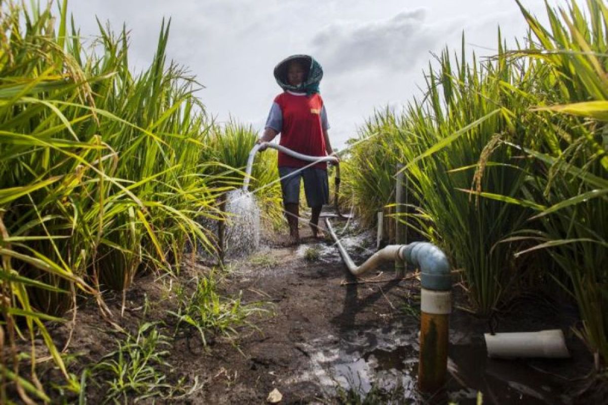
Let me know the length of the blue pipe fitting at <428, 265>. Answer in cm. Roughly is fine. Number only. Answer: 19
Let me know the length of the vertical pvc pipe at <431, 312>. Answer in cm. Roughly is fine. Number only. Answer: 46
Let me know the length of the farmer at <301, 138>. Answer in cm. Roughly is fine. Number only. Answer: 171
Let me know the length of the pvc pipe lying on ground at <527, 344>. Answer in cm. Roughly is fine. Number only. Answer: 27
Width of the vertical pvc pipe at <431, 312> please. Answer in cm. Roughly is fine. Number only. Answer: 9
